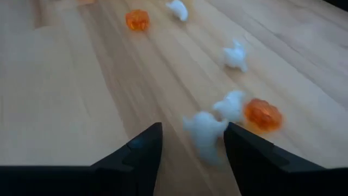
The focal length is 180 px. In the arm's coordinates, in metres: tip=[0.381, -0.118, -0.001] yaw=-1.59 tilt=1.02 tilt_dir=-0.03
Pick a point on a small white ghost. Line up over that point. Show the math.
Small white ghost: pixel (204, 130)
Where the gripper would land: (192, 133)
Gap right in the picture: about 0.008 m
Gap up in the picture: about 0.001 m
Picture right, in the arm's axes = (cos(yaw), sin(yaw)) = (cos(-1.59), sin(-1.59)) = (-0.019, -1.000)
Picture up, in the arm's axes = (-sin(yaw), cos(yaw)) = (1.000, -0.019)
Move = gap right * picture right + gap up * picture up = 0.008 * (-0.019, -1.000) + 0.001 * (1.000, -0.019) = (0.001, -0.008) m
New position = tip + move = (0.381, -0.118) + (0.001, -0.008) = (0.382, -0.126) m
Distance to move = sqrt(0.001^2 + (-0.008)^2) = 0.008 m
Lined up already (within 0.02 m)? 0.008 < 0.02, so yes
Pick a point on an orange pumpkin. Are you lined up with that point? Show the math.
Orange pumpkin: pixel (262, 114)
Where the gripper would land: (192, 133)
Gap right in the picture: about 0.044 m
Gap up in the picture: about 0.008 m
Picture right, in the arm's axes = (cos(yaw), sin(yaw)) = (cos(-1.59), sin(-1.59)) = (-0.019, -1.000)
Picture up, in the arm's axes = (-sin(yaw), cos(yaw)) = (1.000, -0.019)
Move = gap right * picture right + gap up * picture up = 0.044 * (-0.019, -1.000) + 0.008 * (1.000, -0.019) = (0.007, -0.044) m
New position = tip + move = (0.381, -0.118) + (0.007, -0.044) = (0.388, -0.162) m
Distance to move = sqrt(0.007^2 + (-0.044)^2) = 0.045 m
Lined up (within 0.02 m)? 0.045 >= 0.02, so no
